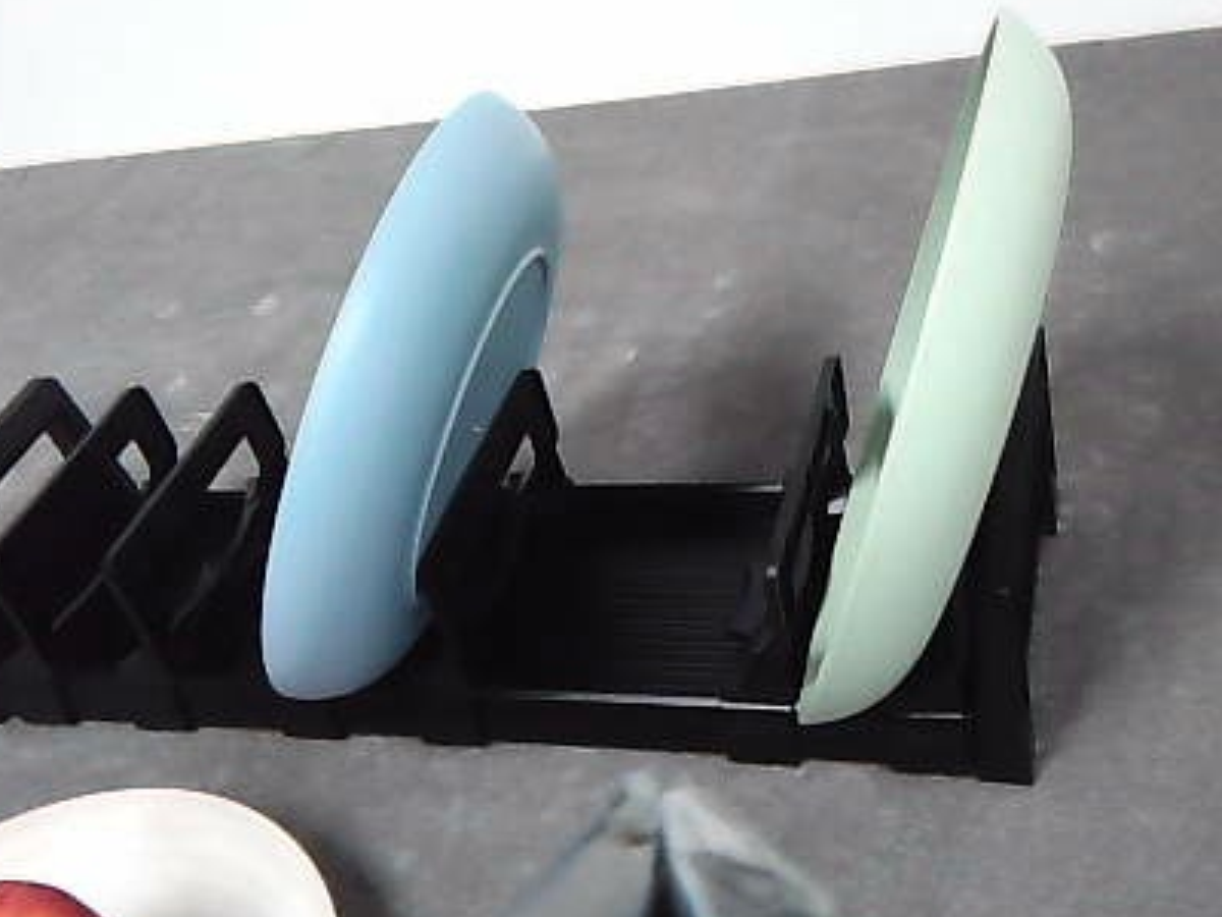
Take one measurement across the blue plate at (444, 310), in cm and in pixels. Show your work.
Physical size ≈ 18.3 cm
Opposite edges: (288, 695), (528, 119)
Size in the image = √((528 - 288)² + (695 - 119)²) = 624 px
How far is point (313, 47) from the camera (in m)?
0.858
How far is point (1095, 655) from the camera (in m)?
0.428
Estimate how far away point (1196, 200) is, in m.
0.595
